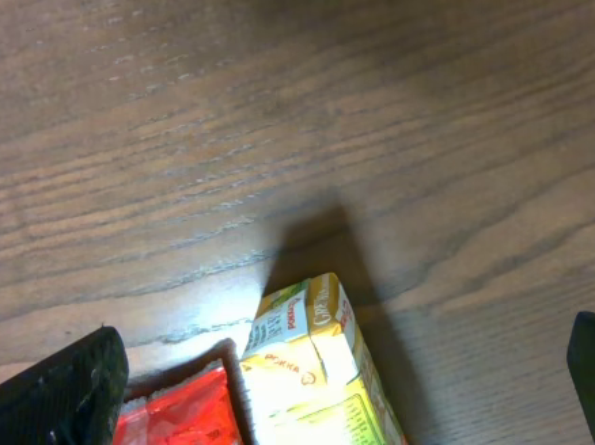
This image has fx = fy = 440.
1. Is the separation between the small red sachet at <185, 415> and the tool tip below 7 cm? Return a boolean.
false
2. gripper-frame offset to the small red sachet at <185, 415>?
left 6.6 cm / down 9.3 cm / forward 6.1 cm
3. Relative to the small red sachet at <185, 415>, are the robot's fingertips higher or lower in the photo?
higher
